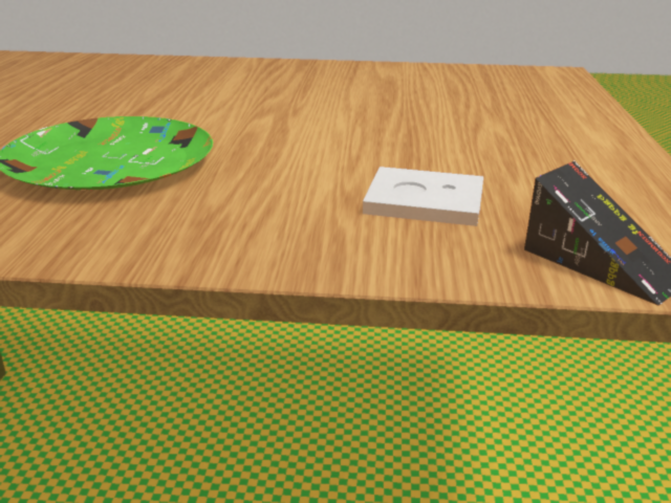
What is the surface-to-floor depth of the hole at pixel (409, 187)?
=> Around 0.4 centimeters
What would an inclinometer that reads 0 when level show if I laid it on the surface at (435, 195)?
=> Around 0 deg
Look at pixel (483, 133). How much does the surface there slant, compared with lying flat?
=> Around 0 deg
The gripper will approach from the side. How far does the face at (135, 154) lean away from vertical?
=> Around 90 deg
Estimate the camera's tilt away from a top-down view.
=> Around 62 deg
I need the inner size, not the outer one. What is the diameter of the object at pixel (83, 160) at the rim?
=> Around 23.7 centimeters
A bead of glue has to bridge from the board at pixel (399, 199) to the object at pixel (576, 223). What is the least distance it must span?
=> Around 5.9 centimeters
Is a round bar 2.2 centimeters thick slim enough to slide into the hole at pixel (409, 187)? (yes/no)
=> Yes
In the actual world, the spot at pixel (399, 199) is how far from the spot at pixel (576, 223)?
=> Around 17.9 centimeters
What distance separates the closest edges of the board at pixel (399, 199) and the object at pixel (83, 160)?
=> Around 19.4 centimeters
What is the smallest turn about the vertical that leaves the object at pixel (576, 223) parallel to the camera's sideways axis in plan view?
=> Around 48 deg
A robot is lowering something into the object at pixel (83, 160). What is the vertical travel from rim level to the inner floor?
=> Around 1.6 centimeters
